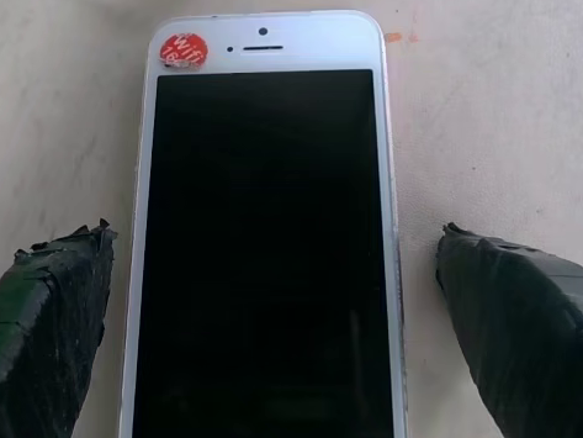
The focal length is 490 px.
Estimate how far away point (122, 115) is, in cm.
12.1
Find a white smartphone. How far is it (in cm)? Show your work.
Location: (239, 399)
Edge pixels: (132, 259), (397, 259)
Apparent size = 397 - 132 = 265 px
Real size: about 5.4 cm
Distance = focal length * real size / apparent size = 490 * 5.4 / 265 = 10.0 cm
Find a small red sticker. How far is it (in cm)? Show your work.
Location: (185, 51)
Edge pixels: (160, 51), (207, 51)
Apparent size = 207 - 160 = 47 px
Real size: about 1.1 cm
Distance = focal length * real size / apparent size = 490 * 1.1 / 47 = 11.5 cm
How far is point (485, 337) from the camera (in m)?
0.081
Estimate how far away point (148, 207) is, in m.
0.104
